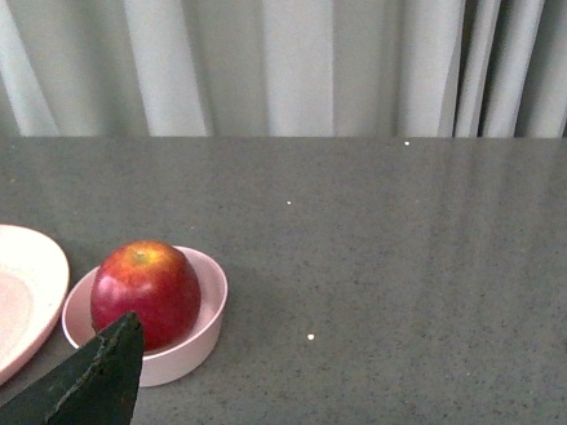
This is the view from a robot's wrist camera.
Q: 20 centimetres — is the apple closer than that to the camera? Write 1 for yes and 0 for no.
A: 0
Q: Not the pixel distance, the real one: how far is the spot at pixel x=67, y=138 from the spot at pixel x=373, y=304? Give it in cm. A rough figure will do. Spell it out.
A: fifty-three centimetres
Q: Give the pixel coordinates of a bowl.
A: x=199, y=345
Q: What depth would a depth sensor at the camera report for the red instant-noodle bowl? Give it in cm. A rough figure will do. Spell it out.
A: can't see any red instant-noodle bowl
